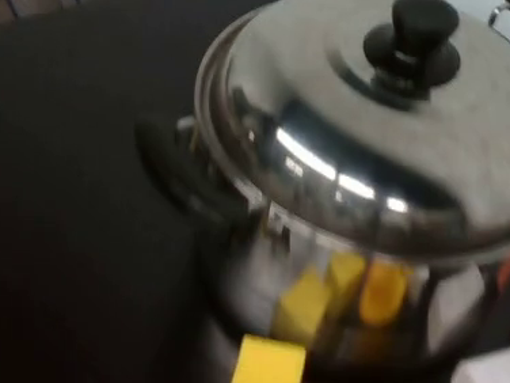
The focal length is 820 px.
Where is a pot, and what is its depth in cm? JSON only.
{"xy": [373, 148], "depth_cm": 40.9}
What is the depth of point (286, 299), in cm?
44.7
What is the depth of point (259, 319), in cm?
46.7
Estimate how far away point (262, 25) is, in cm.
47.4
